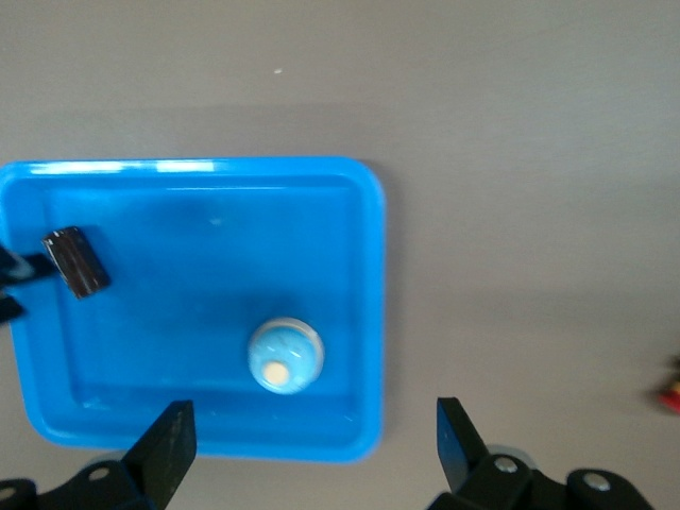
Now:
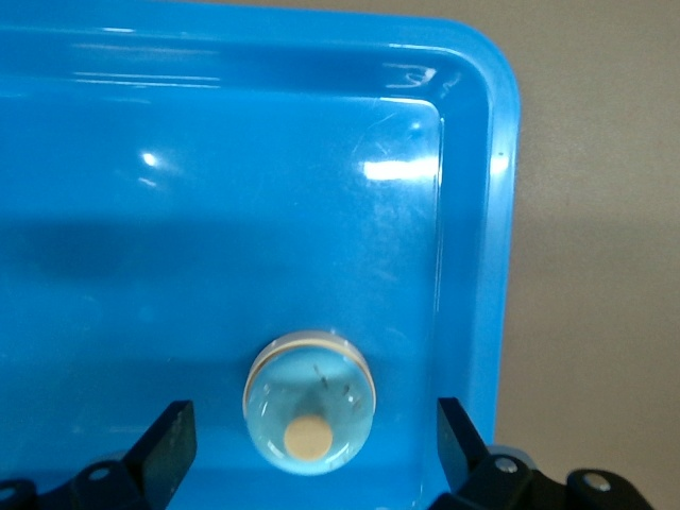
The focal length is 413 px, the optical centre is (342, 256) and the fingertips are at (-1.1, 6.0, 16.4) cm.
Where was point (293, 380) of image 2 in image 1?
[269, 344]
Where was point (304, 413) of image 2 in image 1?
[274, 360]
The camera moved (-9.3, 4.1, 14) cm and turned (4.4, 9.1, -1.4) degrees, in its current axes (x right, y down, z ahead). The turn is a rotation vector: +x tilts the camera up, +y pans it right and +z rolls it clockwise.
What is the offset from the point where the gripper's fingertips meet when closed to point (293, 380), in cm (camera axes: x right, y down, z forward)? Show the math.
In image 1: (269, 344)
Lens distortion: small
Without the rotation = (269, 344) rotated by (-4.4, -9.1, 1.4) degrees = (194, 380)
Parallax in x = 194 - 293 = -99 px
Pixels from centre = 194 - 342 = -148 px
Depth = (focal length * move right - pixels from centre * move ahead) / parallax = (413 * (-9.3) - (-148) * 14) / (-99) = (-3840.9 - (-2072)) / (-99) = -1768.9 / (-99) = 17.9 cm
Right of the camera = (x - centre x) * depth / focal length = (293 - 342) * 17.9 / 413 = -2.1 cm
Down from the camera = (y - centre y) * depth / focal length = (380 - 256) * 17.9 / 413 = 5.4 cm
From the fingertips = (right, down, depth) - fingertips = (-2.1, 5.4, 17.9) - (-1.1, 6.0, 16.4) = (-1.0, -0.6, 1.5) cm
Between the fingers? no
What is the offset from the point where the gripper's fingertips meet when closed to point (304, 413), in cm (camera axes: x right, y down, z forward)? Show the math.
In image 1: (274, 360)
Lens distortion: small
Without the rotation = (274, 360) rotated by (-4.4, -9.1, 1.4) degrees = (199, 397)
Parallax in x = 199 - 304 = -105 px
Pixels from centre = 199 - 342 = -143 px
Depth = (focal length * move right - pixels from centre * move ahead) / parallax = (413 * (-9.3) - (-143) * 14) / (-105) = (-3840.9 - (-2002)) / (-105) = -1838.9 / (-105) = 17.5 cm
Right of the camera = (x - centre x) * depth / focal length = (304 - 342) * 17.5 / 413 = -1.6 cm
Down from the camera = (y - centre y) * depth / focal length = (413 - 256) * 17.5 / 413 = 6.7 cm
From the fingertips = (right, down, depth) - fingertips = (-1.6, 6.7, 17.5) - (-1.1, 6.0, 16.4) = (-0.5, 0.7, 1.1) cm
Between the fingers? maybe
